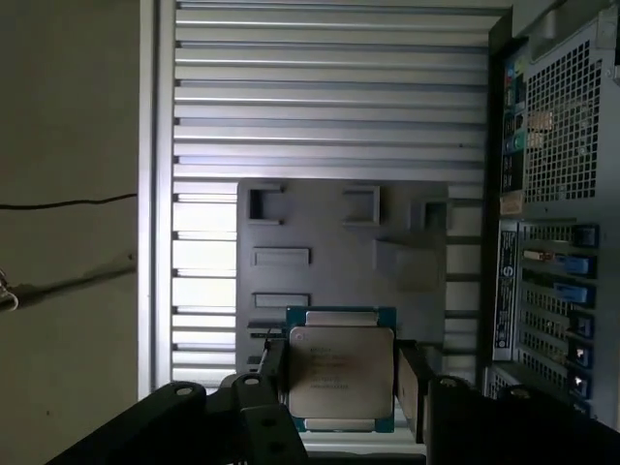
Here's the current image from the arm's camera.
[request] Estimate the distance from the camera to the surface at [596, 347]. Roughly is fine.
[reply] roughly 249 mm
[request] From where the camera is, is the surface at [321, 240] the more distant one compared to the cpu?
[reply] yes
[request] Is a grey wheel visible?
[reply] no
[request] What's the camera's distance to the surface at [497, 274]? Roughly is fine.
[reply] roughly 381 mm
